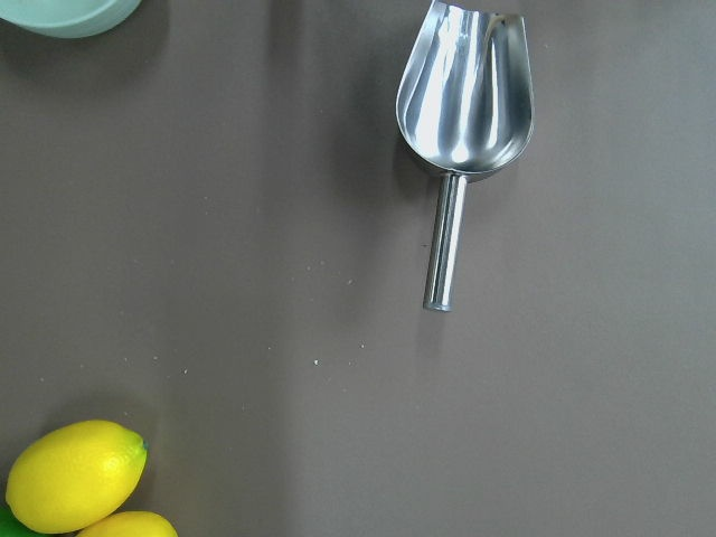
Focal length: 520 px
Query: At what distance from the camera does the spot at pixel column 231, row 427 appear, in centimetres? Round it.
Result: Approx. 39 centimetres
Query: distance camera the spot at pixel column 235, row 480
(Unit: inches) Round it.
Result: Approx. 15 inches
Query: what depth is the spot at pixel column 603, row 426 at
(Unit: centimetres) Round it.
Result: Approx. 40 centimetres
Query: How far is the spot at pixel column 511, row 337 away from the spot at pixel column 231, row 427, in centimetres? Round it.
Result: Approx. 22 centimetres
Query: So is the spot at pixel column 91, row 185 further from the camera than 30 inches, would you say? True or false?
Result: False
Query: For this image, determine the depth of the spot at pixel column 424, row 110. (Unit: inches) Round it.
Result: Approx. 15 inches
